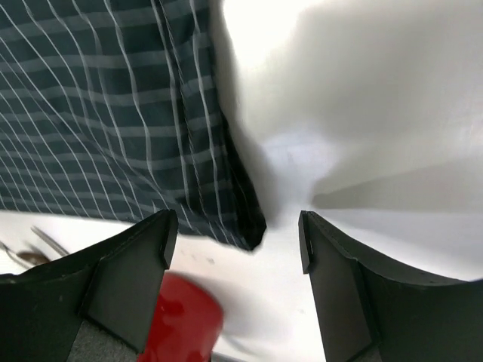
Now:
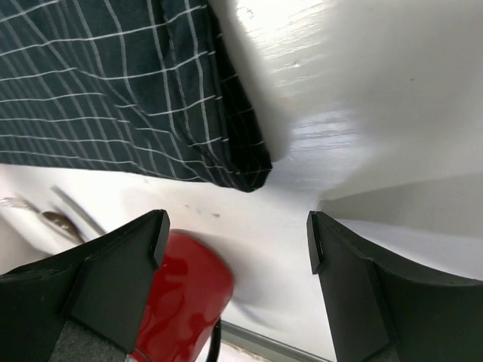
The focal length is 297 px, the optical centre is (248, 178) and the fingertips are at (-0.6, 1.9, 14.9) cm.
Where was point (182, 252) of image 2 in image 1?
[177, 294]
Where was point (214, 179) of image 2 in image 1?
[216, 238]
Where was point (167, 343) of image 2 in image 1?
out of view
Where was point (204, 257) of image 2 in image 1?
[198, 297]
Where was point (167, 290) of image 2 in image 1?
[164, 332]
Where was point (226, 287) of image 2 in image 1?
[217, 323]
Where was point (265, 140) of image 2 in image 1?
[260, 205]
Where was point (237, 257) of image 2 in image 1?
[227, 295]
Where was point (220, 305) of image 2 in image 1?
[212, 340]
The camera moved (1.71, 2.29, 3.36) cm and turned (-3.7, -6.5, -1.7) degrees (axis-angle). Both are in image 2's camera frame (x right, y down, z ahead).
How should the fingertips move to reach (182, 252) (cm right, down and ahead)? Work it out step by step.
In image 1: (177, 294)
Lens distortion: small
Corrected for the turn = (177, 294) rotated by (3.7, 6.5, 1.7) degrees = (210, 269)
Disparity in x = 210 - 182 = 28 px
Pixels from centre = 210 - 248 = -38 px
Depth = (focal length · move right - pixels from centre · move ahead) / disparity = (297 · 1.71 - (-38) · 3.36) / 28 = (507.87 - (-127.68)) / 28 = 635.55 / 28 = 22.7 cm
Right of the camera = (x - centre x) · depth / focal length = (182 - 248) · 22.7 / 297 = -5.0 cm
Down from the camera = (y - centre y) · depth / focal length = (252 - 178) · 22.7 / 297 = 5.7 cm
Offset = (right, down, depth) - fingertips = (-5.0, 5.7, 22.7) - (-0.6, 1.9, 14.9) = (-4.4, 3.8, 7.8) cm
Between the fingers? no
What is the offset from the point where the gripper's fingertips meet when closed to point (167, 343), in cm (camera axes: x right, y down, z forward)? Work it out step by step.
In image 1: out of view, so can't triangulate
Depth by eye ≈ 19.1 cm
Right of the camera = (x - centre x) · depth / focal length = (167 - 248) · 19.1 / 297 = -5.2 cm
Down from the camera = (y - centre y) · depth / focal length = (343 - 178) · 19.1 / 297 = 10.6 cm
Offset = (right, down, depth) - fingertips = (-5.2, 10.6, 19.1) - (-0.6, 1.9, 14.9) = (-4.6, 8.7, 4.2) cm
Between the fingers? no
